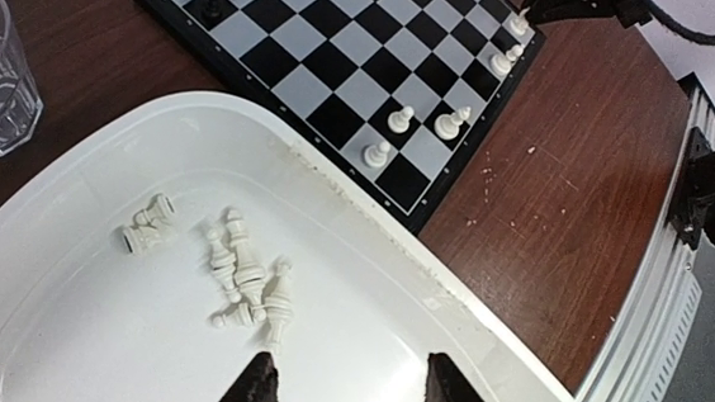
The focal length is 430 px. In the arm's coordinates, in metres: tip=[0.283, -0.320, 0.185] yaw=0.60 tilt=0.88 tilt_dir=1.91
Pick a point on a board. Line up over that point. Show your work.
Board: pixel (375, 25)
Going straight down, the gripper lands at: (272, 343)
Gap right in the picture ≈ 0.065 m
Gap up in the picture ≈ 0.240 m
Picture right, in the arm's axes = (cos(yaw), sin(yaw)) = (cos(0.60), sin(0.60)) = (0.825, 0.565)
Picture up, in the arm's axes = (-sin(yaw), cos(yaw)) = (-0.565, 0.825)
Move = gap right × picture right + gap up × picture up = 0.065 × (0.825, 0.565) + 0.240 × (-0.565, 0.825) = (-0.082, 0.235) m
New position = tip + move = (0.283, -0.320) + (-0.082, 0.235) = (0.201, -0.085) m
Distance to move = √((-0.082)² + 0.235²) = 0.249 m
Already lined up (within 0.02 m)? 0.249 ≥ 0.02, so no
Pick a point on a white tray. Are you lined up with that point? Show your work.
White tray: pixel (67, 339)
Going straight down, the gripper lands at: (272, 343)
Gap right in the picture ≈ -0.128 m
Gap up in the picture ≈ -0.012 m
Picture right, in the arm's axes = (cos(yaw), sin(yaw)) = (cos(0.60), sin(0.60)) = (0.825, 0.565)
Picture up, in the arm's axes = (-sin(yaw), cos(yaw)) = (-0.565, 0.825)
Move = gap right × picture right + gap up × picture up = -0.128 × (0.825, 0.565) + (-0.012) × (-0.565, 0.825) = (-0.099, -0.082) m
New position = tip + move = (0.283, -0.320) + (-0.099, -0.082) = (0.184, -0.402) m
Distance to move = √((-0.099)² + (-0.082)²) = 0.129 m
Lined up (within 0.02 m)? 0.129 ≥ 0.02, so no
